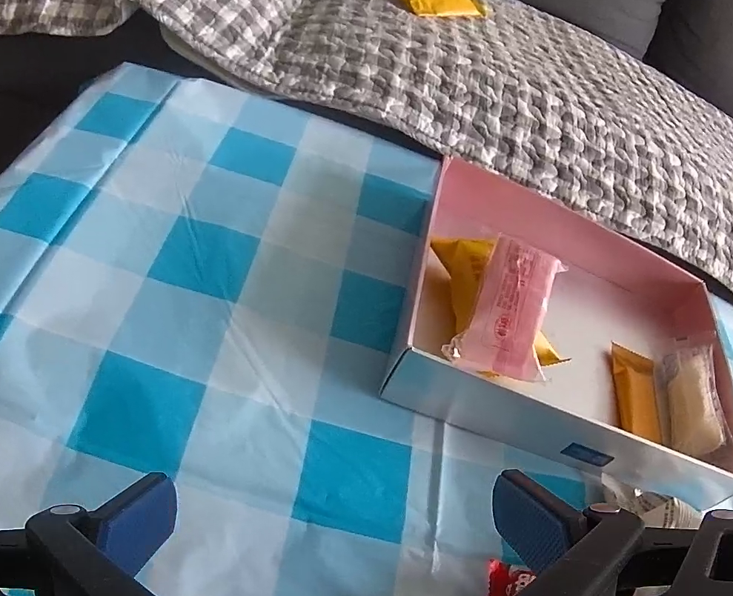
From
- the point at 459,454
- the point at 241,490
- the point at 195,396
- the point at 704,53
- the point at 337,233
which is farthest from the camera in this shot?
the point at 704,53

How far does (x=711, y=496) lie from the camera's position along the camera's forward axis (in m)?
0.296

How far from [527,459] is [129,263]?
0.254 m

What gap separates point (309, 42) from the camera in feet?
1.591

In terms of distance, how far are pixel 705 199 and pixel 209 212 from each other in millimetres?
496

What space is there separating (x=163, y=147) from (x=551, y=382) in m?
0.313

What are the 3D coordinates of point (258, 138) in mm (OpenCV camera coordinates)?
(-83, -125, 413)

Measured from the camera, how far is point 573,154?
487 millimetres

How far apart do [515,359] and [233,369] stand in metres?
0.143

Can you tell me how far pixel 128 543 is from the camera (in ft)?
0.328

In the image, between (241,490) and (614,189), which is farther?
(614,189)

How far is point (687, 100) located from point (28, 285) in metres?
0.962

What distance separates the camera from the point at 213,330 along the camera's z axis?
290 millimetres

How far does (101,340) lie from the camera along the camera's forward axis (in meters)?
0.261

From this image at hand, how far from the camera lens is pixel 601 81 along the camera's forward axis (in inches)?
24.88

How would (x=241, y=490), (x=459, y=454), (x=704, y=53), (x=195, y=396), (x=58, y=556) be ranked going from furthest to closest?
(x=704, y=53), (x=459, y=454), (x=195, y=396), (x=241, y=490), (x=58, y=556)

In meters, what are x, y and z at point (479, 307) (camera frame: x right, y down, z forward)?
(0.057, 0.004, 0.277)

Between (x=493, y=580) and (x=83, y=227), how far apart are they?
298 millimetres

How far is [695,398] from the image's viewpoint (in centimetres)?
33.5

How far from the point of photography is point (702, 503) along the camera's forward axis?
0.993 feet

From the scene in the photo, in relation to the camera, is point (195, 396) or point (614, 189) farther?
point (614, 189)

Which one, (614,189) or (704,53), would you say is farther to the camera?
(704,53)

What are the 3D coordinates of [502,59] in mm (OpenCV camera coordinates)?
(147, -257, 544)
